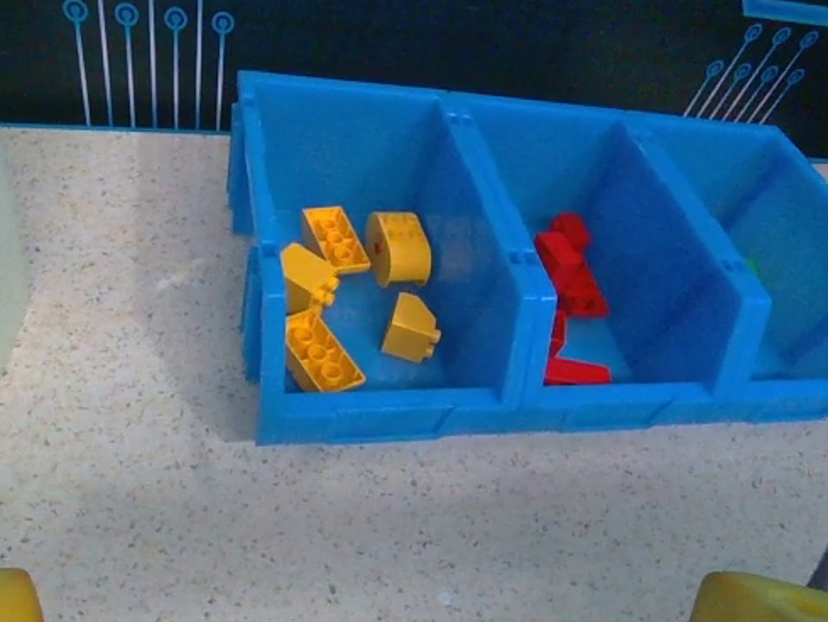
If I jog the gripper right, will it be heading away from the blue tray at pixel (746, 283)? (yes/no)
No
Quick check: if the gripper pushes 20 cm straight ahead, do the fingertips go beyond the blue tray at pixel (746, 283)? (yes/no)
No
